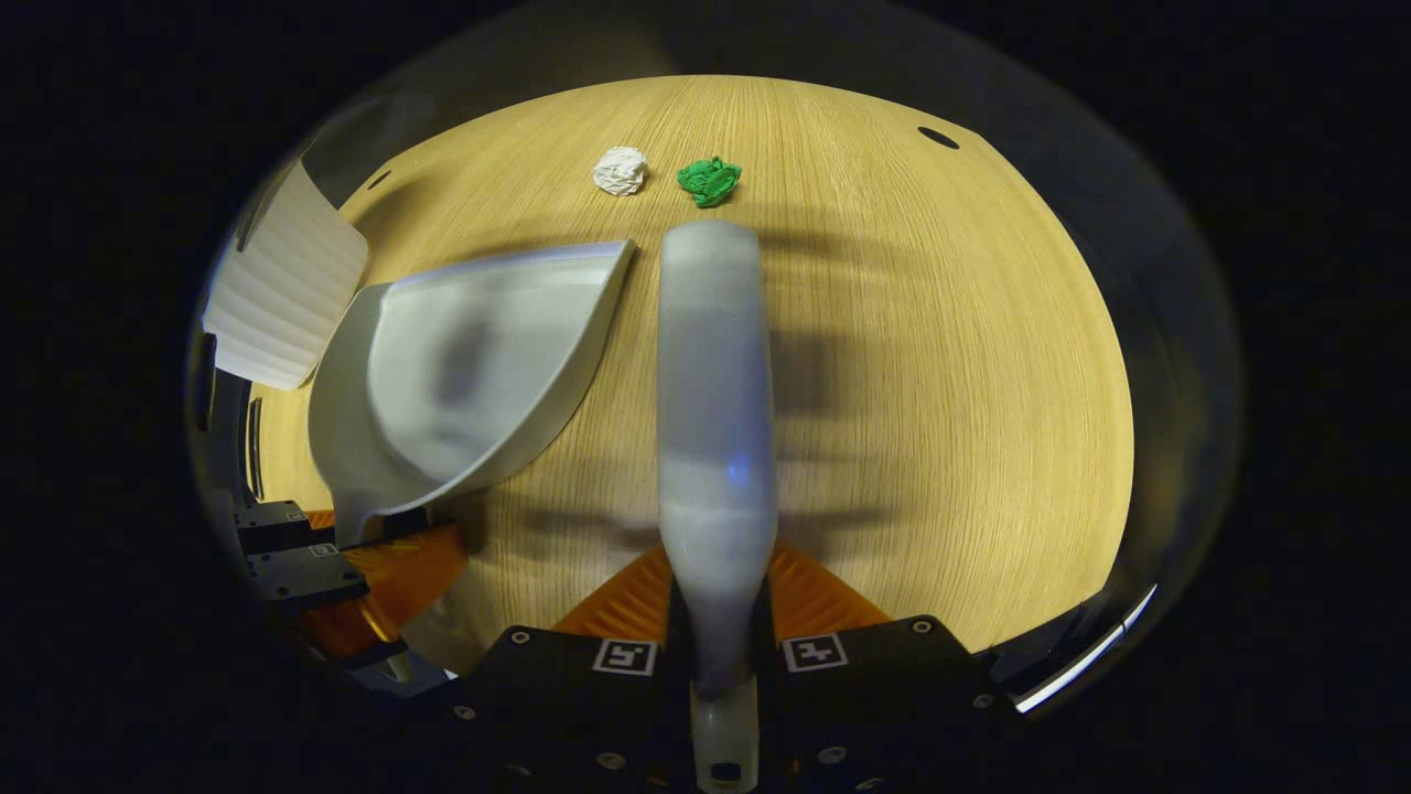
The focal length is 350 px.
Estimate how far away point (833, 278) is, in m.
0.174
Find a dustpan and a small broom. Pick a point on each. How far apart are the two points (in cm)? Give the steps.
Dustpan: pixel (463, 364), depth ≈ 17.6 cm
Small broom: pixel (714, 418), depth ≈ 10.2 cm
Offset across the image ≈ 15.4 cm
Depth offset = 17.6 - 10.2 = 7.4 cm
Distance = sqrt(offset across the image^2 + depth offset^2) = sqrt(15.4^2 + 7.4^2) = 17.1 cm
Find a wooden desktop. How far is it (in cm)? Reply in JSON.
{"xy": [937, 364], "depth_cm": 16.1}
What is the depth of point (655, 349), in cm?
17.0
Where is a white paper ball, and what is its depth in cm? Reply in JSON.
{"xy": [620, 171], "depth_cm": 17.5}
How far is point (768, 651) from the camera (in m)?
0.068
